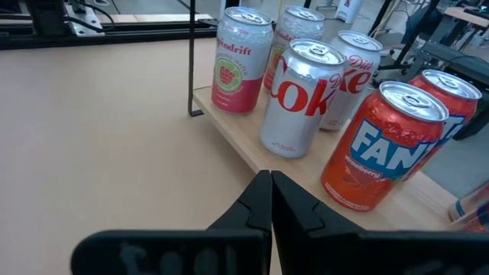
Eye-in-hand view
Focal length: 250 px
- I'm curious how long the white can located at (x=309, y=68) is. Answer in a sentence.
- My estimate is 12.8cm.
- How far should the jaws open to grab the white can located at (x=309, y=68)? Tell me briefly.
- About 6.0cm, judging by the image.
- Actual length of the orange-red Fanta strawberry can located at (x=394, y=130), please. Answer in a sentence.
- It's 12.5cm long.
- Let me know whether the orange-red Fanta strawberry can located at (x=394, y=130) exceeds 3cm in width. Yes or no?
- Yes.
- Could you estimate how far the silver-topped can located at (x=245, y=31) is from the camera? Tell me briefly.
- Roughly 27.5cm from the viewpoint.
- What's the length of the vector from the orange-red Fanta strawberry can located at (x=394, y=130) to the white can located at (x=309, y=68)? Tell me briefly.
- About 8.9cm apart.
